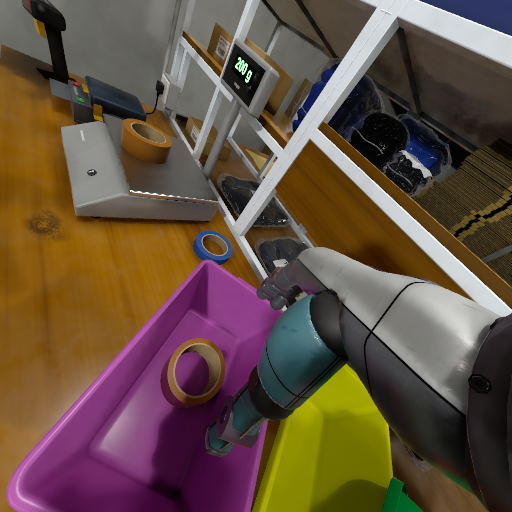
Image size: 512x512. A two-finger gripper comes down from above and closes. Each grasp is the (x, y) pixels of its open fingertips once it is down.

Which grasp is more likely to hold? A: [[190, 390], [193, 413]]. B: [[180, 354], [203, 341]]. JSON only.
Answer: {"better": "A", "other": "finger_hits_object"}

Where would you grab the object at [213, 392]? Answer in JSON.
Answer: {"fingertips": [[150, 385], [183, 377]]}

